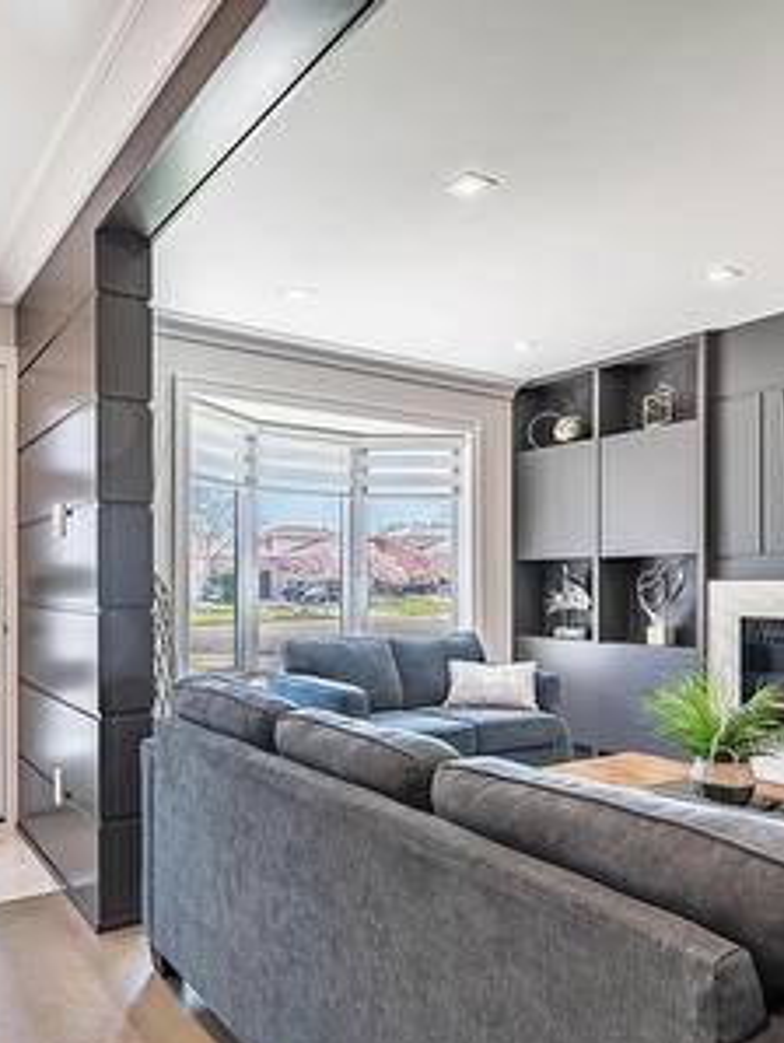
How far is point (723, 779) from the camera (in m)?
2.51
